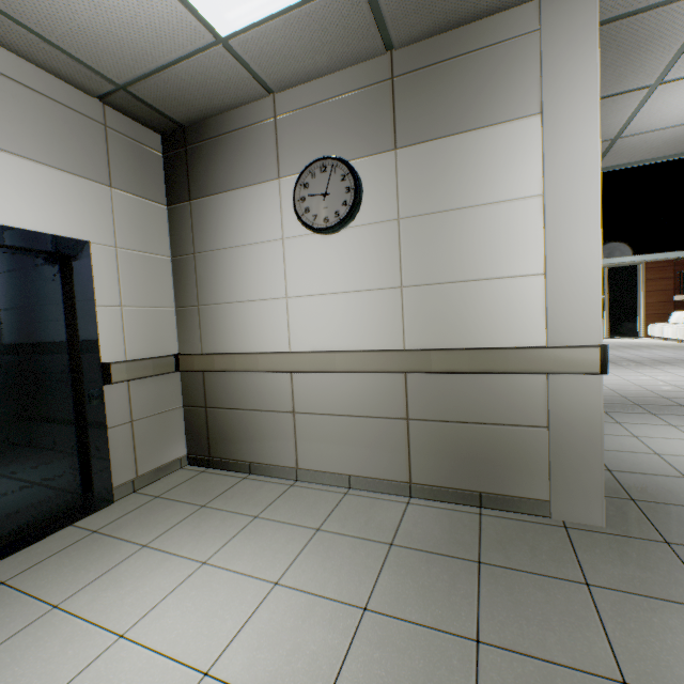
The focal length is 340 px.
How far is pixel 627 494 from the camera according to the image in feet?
8.24

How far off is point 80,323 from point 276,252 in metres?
1.59

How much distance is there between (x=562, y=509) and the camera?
2.23 m

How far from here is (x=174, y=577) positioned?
1.91m

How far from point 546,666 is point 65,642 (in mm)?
2050

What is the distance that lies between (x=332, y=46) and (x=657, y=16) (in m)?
2.17

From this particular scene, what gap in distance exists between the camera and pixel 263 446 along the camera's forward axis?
10.3ft

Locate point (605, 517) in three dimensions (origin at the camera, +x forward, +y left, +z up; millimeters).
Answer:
(2244, -1729, -1154)

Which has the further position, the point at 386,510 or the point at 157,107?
the point at 157,107

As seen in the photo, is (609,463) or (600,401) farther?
(609,463)

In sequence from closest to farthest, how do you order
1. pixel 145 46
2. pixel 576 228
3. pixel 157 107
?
pixel 576 228 → pixel 145 46 → pixel 157 107

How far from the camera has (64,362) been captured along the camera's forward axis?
262cm

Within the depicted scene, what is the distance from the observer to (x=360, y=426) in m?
2.77

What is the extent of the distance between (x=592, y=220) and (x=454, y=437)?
5.39 ft

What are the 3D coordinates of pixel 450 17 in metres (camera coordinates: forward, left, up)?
(2.20, -0.70, 2.09)

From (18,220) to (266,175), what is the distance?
1761 millimetres

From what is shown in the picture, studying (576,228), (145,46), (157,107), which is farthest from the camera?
(157,107)

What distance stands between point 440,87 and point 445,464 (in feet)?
8.74

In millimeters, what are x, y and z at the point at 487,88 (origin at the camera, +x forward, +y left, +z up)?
(2246, -958, 1667)

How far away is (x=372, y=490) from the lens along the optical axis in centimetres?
275

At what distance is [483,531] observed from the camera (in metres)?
2.17

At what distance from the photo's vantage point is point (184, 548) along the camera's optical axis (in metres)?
2.16

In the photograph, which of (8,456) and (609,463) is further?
(609,463)
